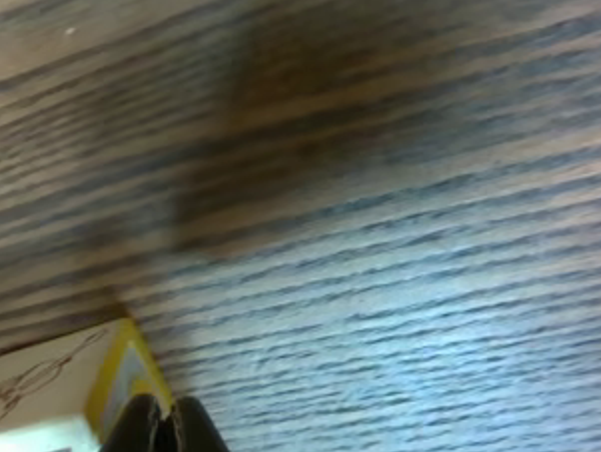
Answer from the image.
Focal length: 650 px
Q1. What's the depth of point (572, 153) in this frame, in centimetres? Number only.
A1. 11.0

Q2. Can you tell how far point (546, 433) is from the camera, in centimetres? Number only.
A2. 12.9

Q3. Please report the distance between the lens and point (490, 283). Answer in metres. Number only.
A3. 0.118

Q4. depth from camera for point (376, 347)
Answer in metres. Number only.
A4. 0.123

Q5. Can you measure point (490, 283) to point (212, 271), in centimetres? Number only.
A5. 4.7

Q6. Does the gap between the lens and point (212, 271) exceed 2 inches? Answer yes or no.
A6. yes

